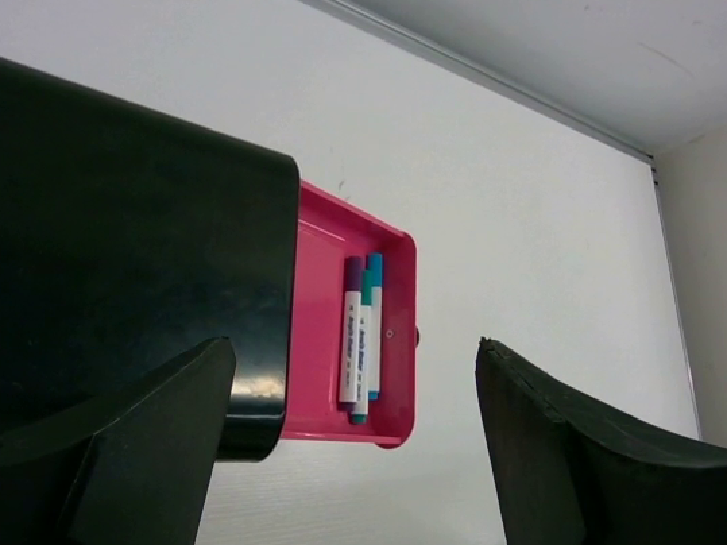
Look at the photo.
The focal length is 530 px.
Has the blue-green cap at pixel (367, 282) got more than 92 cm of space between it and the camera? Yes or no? no
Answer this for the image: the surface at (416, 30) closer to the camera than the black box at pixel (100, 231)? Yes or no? no
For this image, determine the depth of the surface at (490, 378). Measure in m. about 0.132 m
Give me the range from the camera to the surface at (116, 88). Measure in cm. about 46.9 cm
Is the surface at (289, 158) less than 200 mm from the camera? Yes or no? no
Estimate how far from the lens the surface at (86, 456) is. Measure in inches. about 3.0 in
